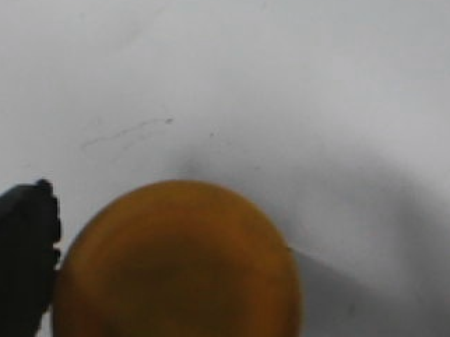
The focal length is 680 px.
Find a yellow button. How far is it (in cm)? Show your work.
Position in the image: (176, 308)
Edges: (52, 309), (301, 309)
Apparent span = 301 - 52 = 249 px
Physical span ~ 3.8 cm
Depth = focal length * physical span / apparent span = 680 * 3.8 / 249 = 10.4 cm
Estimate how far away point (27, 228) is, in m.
0.109
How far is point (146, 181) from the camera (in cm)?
18.2
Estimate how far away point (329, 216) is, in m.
0.181
